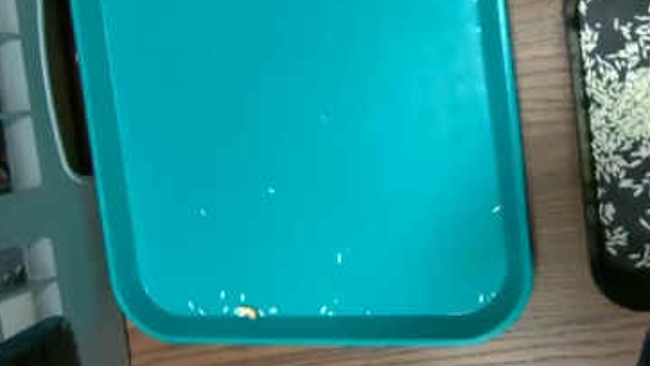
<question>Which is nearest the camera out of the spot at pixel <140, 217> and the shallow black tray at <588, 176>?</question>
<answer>the shallow black tray at <588, 176></answer>
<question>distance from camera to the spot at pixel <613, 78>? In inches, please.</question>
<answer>roughly 12.4 inches</answer>
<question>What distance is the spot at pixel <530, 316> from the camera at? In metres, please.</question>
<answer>roughly 0.356 metres</answer>
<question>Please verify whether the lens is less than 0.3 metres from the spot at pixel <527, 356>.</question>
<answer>nope</answer>
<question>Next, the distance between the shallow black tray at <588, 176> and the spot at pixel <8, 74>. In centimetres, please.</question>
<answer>roughly 37.5 centimetres</answer>
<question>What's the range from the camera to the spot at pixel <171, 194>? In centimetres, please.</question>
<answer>roughly 43.3 centimetres</answer>
